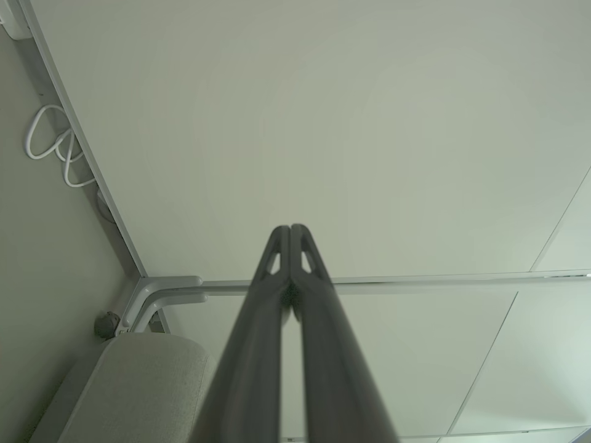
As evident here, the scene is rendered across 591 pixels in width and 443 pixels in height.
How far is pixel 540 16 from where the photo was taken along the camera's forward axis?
0.51 metres

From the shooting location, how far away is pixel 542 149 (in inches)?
25.89

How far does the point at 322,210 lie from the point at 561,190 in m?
0.59

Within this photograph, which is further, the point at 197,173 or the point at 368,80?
the point at 197,173

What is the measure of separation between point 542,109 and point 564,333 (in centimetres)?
84.8

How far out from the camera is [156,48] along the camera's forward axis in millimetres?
549

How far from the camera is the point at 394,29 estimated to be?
530mm

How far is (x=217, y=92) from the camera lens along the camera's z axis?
1.956ft

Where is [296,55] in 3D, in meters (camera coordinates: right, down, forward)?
(0.003, -0.315, 0.557)

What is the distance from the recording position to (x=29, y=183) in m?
0.60

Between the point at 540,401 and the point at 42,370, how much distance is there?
1.84 metres

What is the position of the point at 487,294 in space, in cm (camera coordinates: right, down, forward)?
(58.5, 22.1, 90.2)

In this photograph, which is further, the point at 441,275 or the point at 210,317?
the point at 210,317

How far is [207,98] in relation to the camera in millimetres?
603

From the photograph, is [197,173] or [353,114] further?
[197,173]

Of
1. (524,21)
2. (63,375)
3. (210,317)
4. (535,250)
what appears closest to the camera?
(524,21)

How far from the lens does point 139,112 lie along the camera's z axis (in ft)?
2.03

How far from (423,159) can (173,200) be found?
607 millimetres

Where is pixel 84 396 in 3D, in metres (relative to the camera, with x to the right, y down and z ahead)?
(-0.398, 0.332, 0.566)

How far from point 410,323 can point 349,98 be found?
75.8 cm

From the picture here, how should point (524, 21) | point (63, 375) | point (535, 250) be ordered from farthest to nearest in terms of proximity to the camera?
1. point (535, 250)
2. point (63, 375)
3. point (524, 21)

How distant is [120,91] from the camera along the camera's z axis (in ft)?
1.95

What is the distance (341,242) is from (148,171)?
51.9 centimetres
